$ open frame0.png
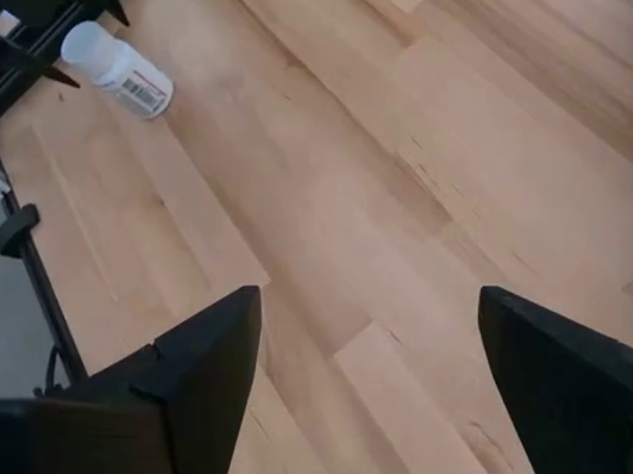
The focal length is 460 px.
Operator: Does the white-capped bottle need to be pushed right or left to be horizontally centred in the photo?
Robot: right
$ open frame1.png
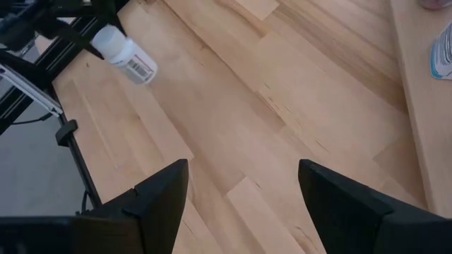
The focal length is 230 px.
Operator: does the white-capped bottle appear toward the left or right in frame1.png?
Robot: left
